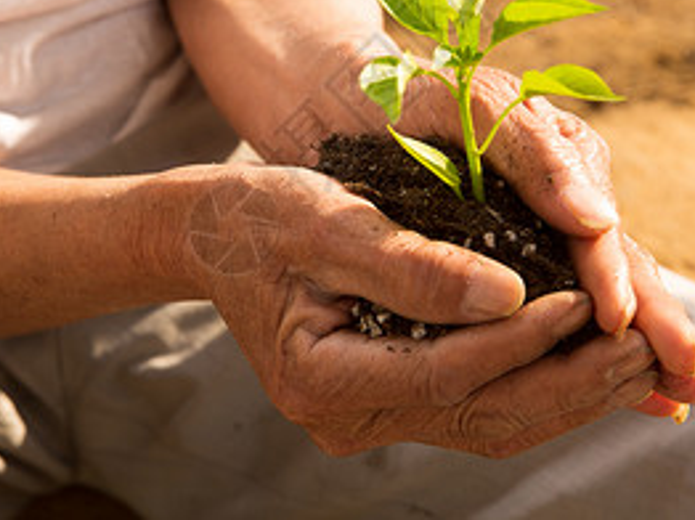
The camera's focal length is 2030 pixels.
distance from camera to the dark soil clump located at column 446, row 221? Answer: 72.2cm
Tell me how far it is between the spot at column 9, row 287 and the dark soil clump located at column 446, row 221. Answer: 18.4cm
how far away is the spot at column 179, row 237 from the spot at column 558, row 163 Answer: 14.2cm
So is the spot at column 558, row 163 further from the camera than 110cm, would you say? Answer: No
